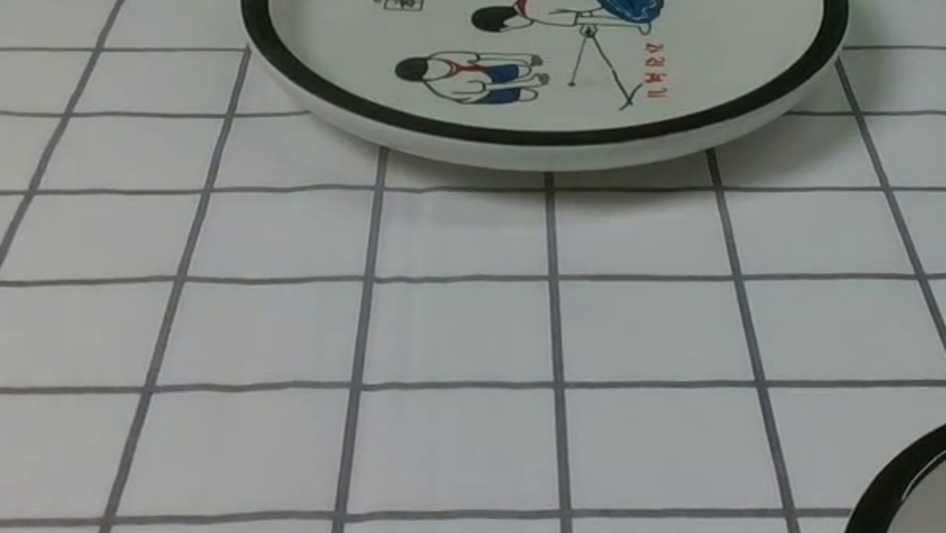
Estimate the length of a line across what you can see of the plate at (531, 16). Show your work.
Physical size ≈ 18.1 cm
Edge pixels: (244, 19), (846, 19)
Apparent size = 846 − 244 = 602 px
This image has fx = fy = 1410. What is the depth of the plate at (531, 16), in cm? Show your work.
Distance = focal length × physical size ÷ apparent size = 1410 × 18.1 ÷ 602 = 42.4 cm
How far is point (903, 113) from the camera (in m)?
0.429
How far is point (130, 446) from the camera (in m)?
0.309
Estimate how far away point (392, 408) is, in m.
0.319
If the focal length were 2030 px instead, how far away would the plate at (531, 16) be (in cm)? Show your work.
Distance = focal length × physical size ÷ apparent size = 2030 × 18.1 ÷ 602 = 61.0 cm
